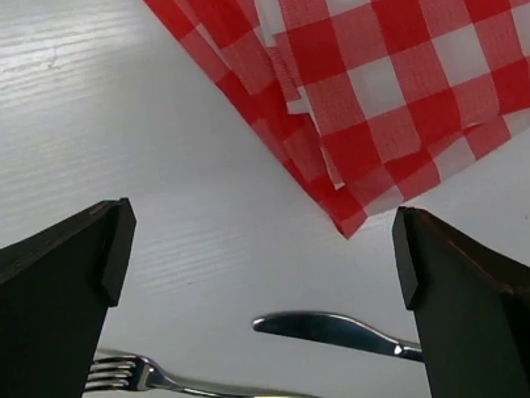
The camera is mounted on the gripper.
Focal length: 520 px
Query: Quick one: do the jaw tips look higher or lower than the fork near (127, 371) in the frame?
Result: higher
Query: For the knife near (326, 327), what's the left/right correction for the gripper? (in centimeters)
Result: right by 3.7 cm
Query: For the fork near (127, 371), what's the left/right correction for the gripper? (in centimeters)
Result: left by 9.3 cm
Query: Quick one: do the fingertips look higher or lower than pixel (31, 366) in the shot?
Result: higher
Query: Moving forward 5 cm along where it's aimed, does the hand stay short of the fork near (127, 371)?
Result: no
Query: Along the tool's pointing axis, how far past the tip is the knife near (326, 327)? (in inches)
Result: 2.2 in
